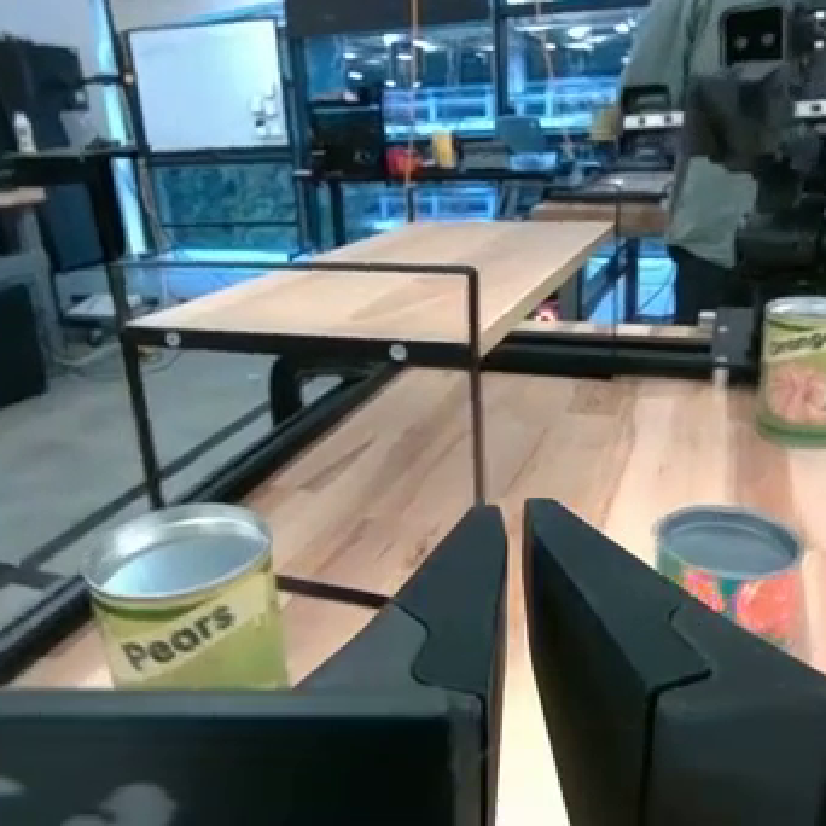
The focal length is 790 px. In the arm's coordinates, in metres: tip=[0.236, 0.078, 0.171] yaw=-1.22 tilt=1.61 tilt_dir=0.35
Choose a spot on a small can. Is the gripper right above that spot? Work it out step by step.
Small can: at (177, 568)
Where the gripper would land: below the image
Offset right in the image ≈ -0.112 m
Offset up in the image ≈ 0.158 m
Image right, in the arm's axes = (cos(yaw), sin(yaw)) = (cos(-1.22), sin(-1.22)) = (0.344, -0.939)
Image up, in the arm's axes = (-sin(yaw), cos(yaw)) = (0.939, 0.344)
Move = offset right · image right + offset up · image up = -0.112 · (0.344, -0.939) + 0.158 · (0.939, 0.344) = (0.110, 0.160) m
New position = tip + move = (0.236, 0.078) + (0.110, 0.160) = (0.346, 0.238) m
Length of the move = √(0.110² + 0.160²) = 0.194 m
Lined up (within 0.02 m)? 0.194 ≥ 0.02, so no
